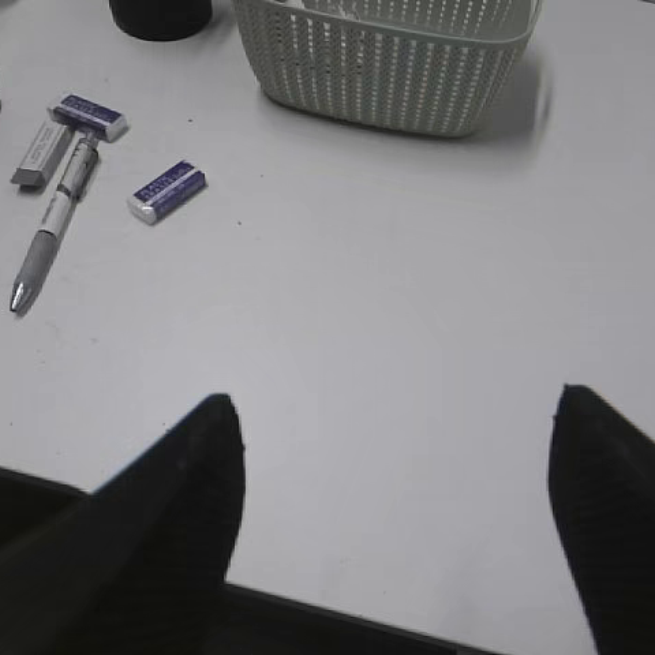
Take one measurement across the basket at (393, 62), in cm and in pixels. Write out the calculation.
Actual size: about 18.0 cm
Edge pixels: (253, 68), (511, 68)
Size in pixels = 511 - 253 = 258 px
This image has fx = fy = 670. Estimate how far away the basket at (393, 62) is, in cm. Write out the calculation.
Depth = focal length * actual size / size in pixels = 670 * 18.0 / 258 = 46.7 cm
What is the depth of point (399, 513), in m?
0.34
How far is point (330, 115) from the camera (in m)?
0.49
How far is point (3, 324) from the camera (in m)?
0.38
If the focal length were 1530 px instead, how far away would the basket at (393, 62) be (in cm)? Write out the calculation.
Depth = focal length * actual size / size in pixels = 1530 * 18.0 / 258 = 106.7 cm
